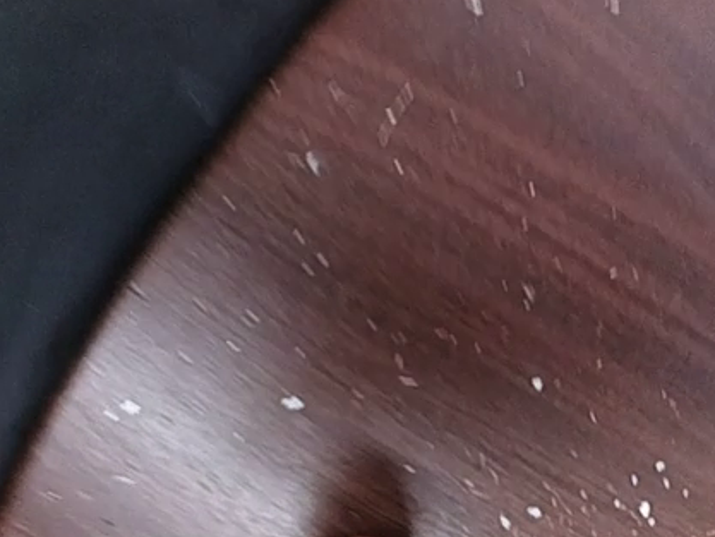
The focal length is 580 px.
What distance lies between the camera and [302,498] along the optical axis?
0.165m

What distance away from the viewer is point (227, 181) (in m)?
0.165

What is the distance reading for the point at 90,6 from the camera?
0.160m

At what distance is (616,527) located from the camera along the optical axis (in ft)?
0.543

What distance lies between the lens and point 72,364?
0.164 m

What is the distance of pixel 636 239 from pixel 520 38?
0.071m

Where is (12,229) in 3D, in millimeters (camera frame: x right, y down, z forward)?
(-106, -14, 157)

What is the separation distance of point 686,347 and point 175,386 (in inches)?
6.31

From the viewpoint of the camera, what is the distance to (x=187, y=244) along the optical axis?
16.4 centimetres

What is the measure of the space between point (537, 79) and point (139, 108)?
0.389 feet

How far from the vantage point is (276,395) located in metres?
0.165

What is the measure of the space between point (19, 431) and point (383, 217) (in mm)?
129

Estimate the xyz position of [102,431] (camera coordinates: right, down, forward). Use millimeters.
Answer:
(-80, 49, 164)

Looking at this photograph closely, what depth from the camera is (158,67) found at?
0.159 m

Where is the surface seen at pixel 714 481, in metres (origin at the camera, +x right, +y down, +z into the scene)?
(0.124, 0.072, 0.166)

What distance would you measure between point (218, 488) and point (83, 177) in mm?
102

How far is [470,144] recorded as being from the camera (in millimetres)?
165

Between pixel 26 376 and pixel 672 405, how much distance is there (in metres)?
0.203
